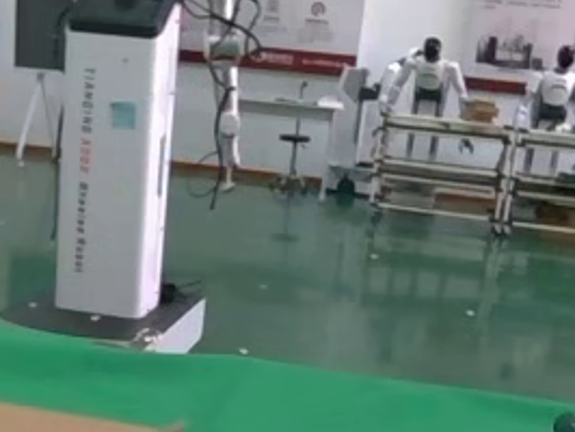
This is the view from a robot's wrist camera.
> Please estimate how far the spot at [338, 389] lies from the spot at [115, 39]. Report lengths in m.
About 1.95m
> Let me know the depth of the spot at [532, 1]. Report lengths in m.
About 6.78m
> Which is farther from the spot the photo was taken from, the spot at [282, 325] or the spot at [109, 44]?
The spot at [282, 325]
> How far is the spot at [115, 39] from where the picture was taken in m?
About 2.51m
> Find the real distance, not the image one, between the spot at [282, 325] and the spot at [316, 320]. Report lengths in m.
About 0.20m
> Check which of the spot at [338, 389] and the spot at [316, 320] is farther from the camera.
The spot at [316, 320]
> How far is the spot at [532, 1] from the spot at [109, 44] in m?
About 5.00m
